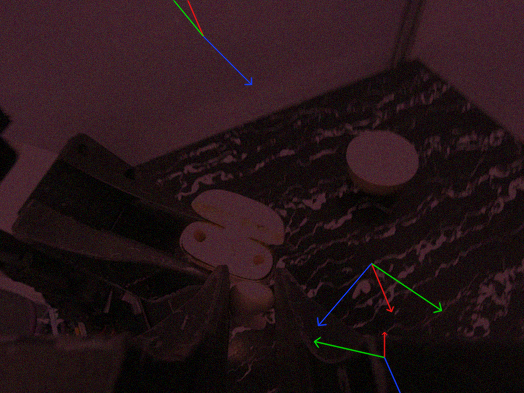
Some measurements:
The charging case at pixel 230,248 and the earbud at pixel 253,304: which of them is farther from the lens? the charging case
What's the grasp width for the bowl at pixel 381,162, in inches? 4.5 inches
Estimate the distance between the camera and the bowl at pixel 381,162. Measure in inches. 24.9 inches
